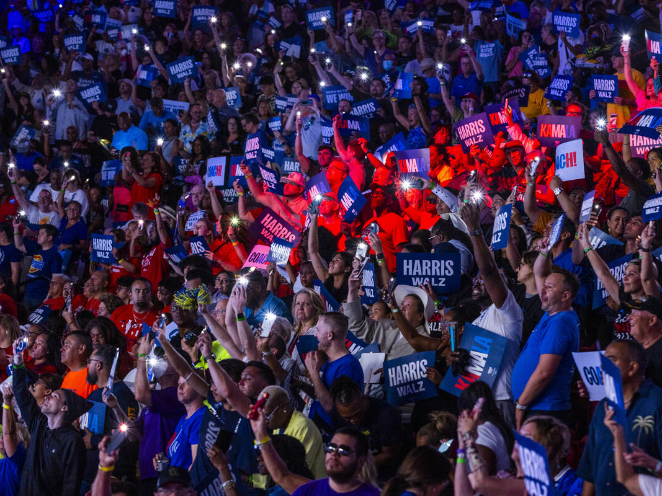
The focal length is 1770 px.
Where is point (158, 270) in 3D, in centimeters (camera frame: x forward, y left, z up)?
(1842, 179, -24)

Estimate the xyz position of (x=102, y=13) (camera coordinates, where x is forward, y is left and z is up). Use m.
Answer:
(31.06, 4.01, 4.11)

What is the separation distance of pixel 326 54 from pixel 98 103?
3670 mm

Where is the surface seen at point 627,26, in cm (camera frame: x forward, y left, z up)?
(2206, -370, 276)

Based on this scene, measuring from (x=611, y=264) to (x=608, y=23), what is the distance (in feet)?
34.5

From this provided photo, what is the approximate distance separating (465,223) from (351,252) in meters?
5.44

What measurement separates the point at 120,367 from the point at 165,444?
6.74 ft

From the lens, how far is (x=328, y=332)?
10.8 m

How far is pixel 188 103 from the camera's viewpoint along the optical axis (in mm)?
24983

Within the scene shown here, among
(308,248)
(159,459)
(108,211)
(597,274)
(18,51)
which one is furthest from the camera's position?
(18,51)

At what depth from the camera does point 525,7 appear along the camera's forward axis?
81.1ft

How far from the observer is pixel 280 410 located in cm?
922

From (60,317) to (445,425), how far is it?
9032mm

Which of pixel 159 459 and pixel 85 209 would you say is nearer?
pixel 159 459

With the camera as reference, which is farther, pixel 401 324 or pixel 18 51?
pixel 18 51

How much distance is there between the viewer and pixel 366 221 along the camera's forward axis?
17594 mm

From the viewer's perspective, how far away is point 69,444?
10.1 meters

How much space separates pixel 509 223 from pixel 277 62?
47.7 ft

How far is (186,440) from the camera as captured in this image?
9890mm

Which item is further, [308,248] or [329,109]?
[329,109]

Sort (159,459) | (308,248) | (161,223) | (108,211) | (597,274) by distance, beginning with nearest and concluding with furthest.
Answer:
1. (159,459)
2. (597,274)
3. (308,248)
4. (161,223)
5. (108,211)

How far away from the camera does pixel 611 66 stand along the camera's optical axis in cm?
2069

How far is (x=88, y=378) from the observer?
12030 mm
